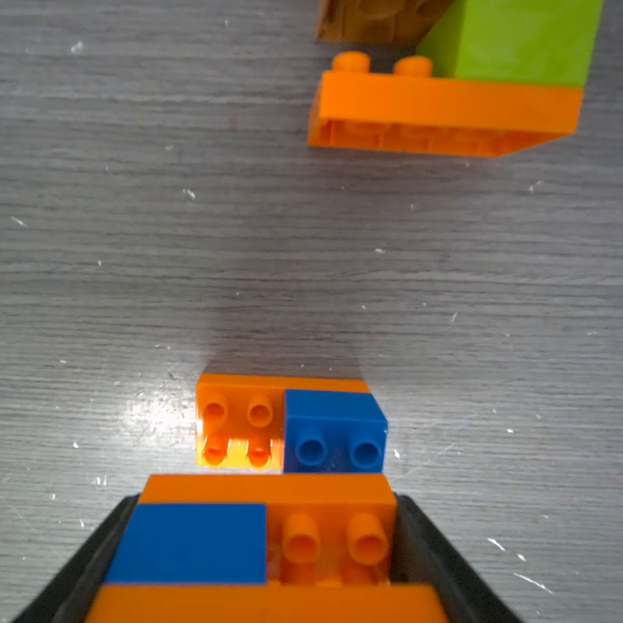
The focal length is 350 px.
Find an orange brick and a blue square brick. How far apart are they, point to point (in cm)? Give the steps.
Orange brick: pixel (410, 111), depth ≈ 8.5 cm
Blue square brick: pixel (185, 543), depth ≈ 7.4 cm
Offset across the image ≈ 10.5 cm
Depth offset = 8.5 − 7.4 = 1.1 cm
Distance = √(offset across the image² + depth offset²) = √(10.5² + 1.1²) = 10.6 cm
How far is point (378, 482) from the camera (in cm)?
8.9
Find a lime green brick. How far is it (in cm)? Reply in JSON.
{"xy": [527, 42], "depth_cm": 8.1}
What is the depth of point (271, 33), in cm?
10.9
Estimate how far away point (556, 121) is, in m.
0.08
